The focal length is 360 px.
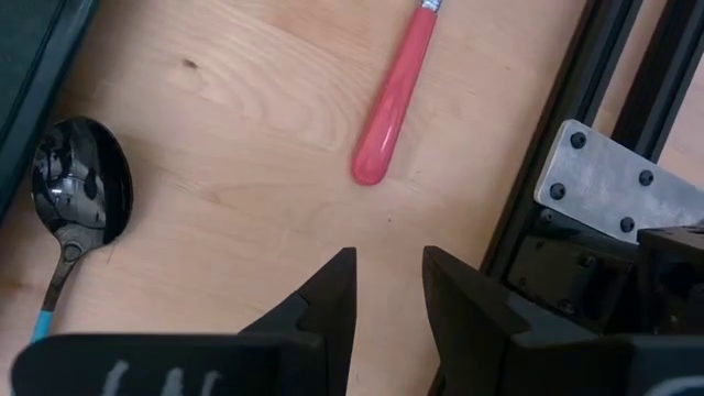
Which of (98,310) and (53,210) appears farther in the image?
(98,310)

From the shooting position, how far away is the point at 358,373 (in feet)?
0.651

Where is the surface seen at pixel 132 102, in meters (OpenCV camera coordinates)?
(-0.102, -0.044, 0.164)

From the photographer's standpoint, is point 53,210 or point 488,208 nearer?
point 53,210

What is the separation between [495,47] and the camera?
19.2 cm

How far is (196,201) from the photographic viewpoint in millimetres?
174

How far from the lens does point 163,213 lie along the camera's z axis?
0.562 feet

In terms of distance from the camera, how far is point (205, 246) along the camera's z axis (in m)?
0.177

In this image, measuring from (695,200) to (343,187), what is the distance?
0.203m

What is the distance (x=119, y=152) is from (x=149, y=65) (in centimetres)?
4.5

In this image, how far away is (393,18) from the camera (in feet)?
0.595

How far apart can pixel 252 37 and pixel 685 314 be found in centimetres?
19.4

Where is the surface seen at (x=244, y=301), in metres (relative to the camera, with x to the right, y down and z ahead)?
(-0.056, 0.054, 0.183)

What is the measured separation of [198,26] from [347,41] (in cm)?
7.1

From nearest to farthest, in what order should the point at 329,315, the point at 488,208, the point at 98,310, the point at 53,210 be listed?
the point at 329,315 → the point at 53,210 → the point at 98,310 → the point at 488,208

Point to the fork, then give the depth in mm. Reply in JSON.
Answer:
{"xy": [393, 98], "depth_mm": 179}

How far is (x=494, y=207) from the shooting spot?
205 millimetres

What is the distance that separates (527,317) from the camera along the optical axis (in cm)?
6.3
